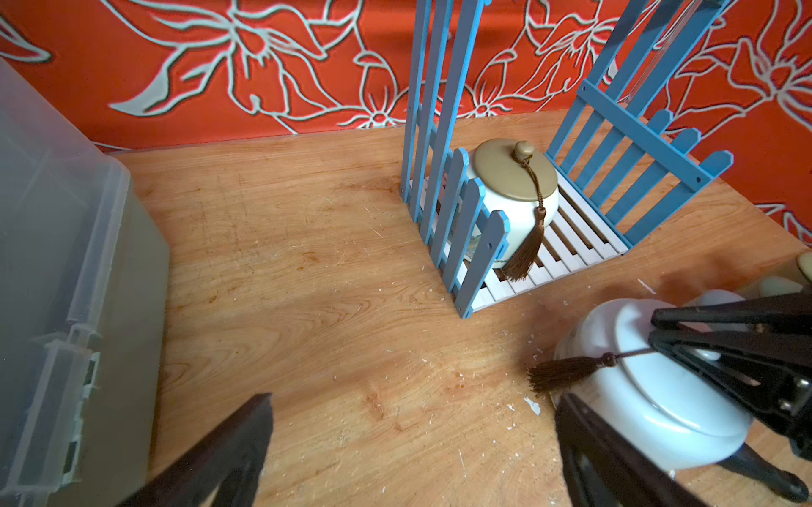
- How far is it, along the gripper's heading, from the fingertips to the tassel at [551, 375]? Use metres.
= 0.125
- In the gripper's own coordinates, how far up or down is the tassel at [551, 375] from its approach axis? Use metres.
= 0.137 down
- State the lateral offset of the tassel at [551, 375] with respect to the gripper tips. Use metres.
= 0.133 to the right
